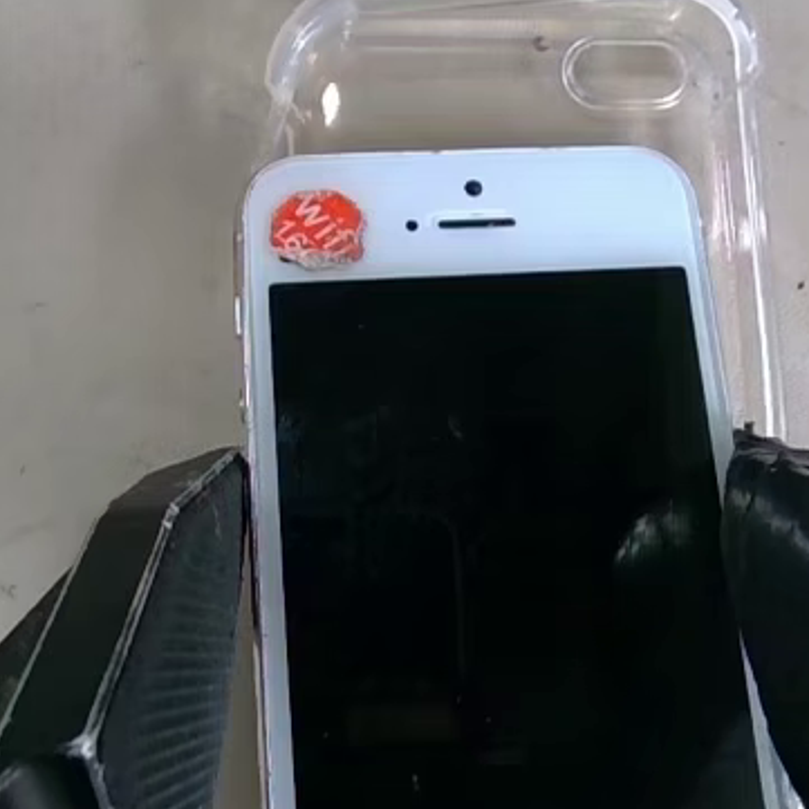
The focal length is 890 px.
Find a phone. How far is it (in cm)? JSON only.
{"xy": [509, 747], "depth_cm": 9.1}
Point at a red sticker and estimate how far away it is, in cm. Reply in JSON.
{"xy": [314, 231], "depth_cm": 10.4}
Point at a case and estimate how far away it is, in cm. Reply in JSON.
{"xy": [594, 63], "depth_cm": 12.4}
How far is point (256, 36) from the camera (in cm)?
12.1
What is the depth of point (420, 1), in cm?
12.2
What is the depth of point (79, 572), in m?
0.071
